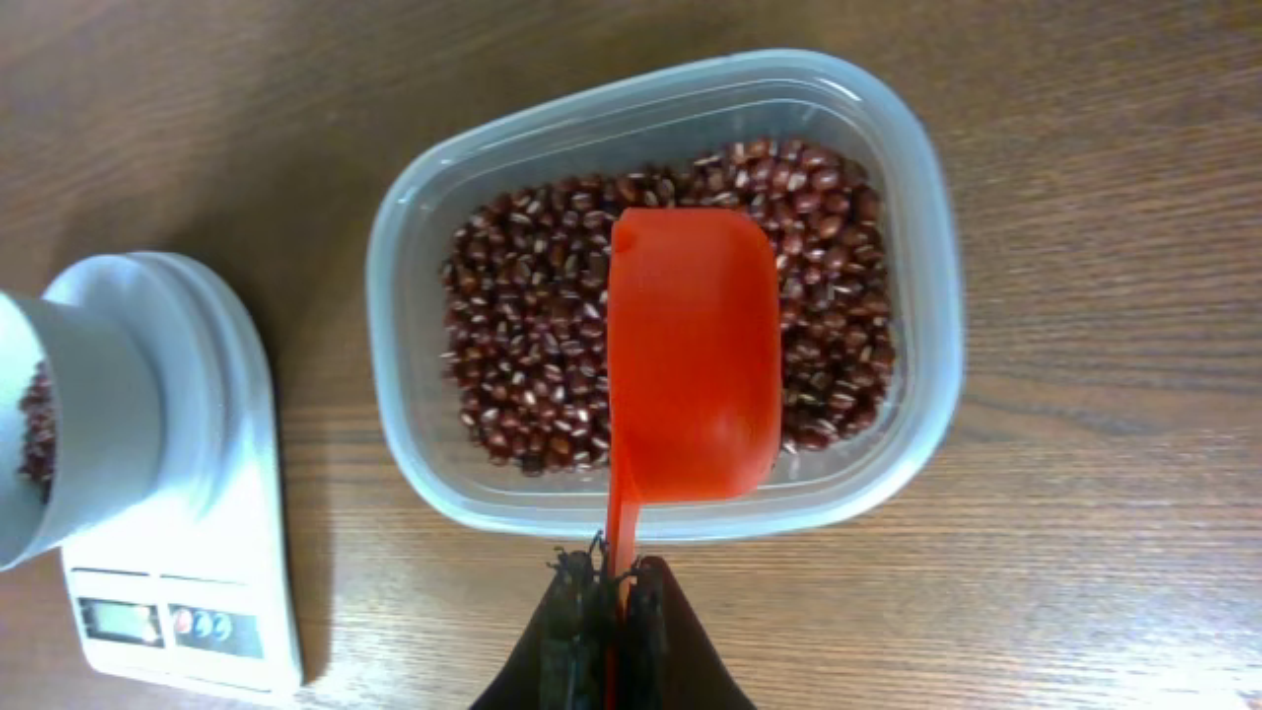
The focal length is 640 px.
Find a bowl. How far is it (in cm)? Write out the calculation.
Position in the image: (54, 334)
Edges: (80, 308), (80, 531)
Size in the image = 531 - 308 = 223 px
True size ~ 9.4 cm
Distance = focal length * true size / size in the image = 640 * 9.4 / 223 = 27.0 cm
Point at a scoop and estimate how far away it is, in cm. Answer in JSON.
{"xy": [695, 298], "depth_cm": 10.2}
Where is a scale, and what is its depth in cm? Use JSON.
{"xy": [178, 582], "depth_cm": 31.6}
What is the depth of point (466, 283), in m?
0.208
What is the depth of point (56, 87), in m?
0.381
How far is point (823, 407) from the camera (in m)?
0.183
